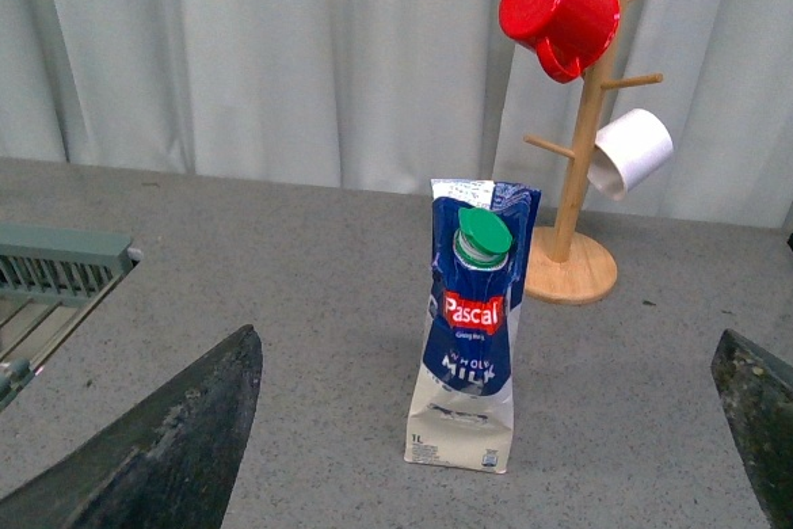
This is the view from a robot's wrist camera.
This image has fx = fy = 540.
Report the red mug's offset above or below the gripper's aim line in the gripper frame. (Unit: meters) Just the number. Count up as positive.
0.017
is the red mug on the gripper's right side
Yes
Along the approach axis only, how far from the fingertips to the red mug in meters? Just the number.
0.350
